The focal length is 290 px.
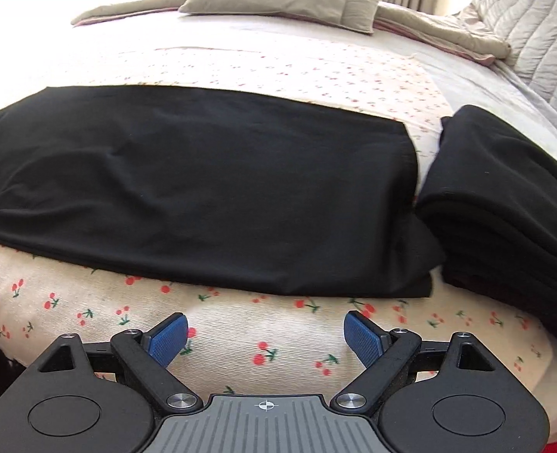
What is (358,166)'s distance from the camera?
0.25 meters

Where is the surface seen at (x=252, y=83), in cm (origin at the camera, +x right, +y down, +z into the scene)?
(-3.5, -20.3, 37.4)

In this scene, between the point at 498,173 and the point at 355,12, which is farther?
the point at 355,12

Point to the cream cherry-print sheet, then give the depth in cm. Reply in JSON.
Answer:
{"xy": [227, 327], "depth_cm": 15.6}

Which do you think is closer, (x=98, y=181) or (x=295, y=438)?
(x=295, y=438)

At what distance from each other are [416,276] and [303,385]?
0.327 ft

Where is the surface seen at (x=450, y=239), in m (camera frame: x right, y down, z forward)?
(0.129, 0.007, 0.188)

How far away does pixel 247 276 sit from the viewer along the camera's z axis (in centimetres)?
17.6

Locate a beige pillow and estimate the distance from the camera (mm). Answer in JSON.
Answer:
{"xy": [286, 2], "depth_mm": 722}

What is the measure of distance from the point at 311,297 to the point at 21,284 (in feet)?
0.73

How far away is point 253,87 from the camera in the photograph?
36.4 centimetres

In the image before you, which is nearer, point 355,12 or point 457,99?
point 457,99

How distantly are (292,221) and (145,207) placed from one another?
114 mm

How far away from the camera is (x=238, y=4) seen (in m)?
0.75

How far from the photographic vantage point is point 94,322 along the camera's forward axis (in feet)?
0.49

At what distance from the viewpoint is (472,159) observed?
199mm

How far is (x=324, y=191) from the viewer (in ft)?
0.75

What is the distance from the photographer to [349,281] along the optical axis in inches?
6.86

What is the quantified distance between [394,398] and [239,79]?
420mm
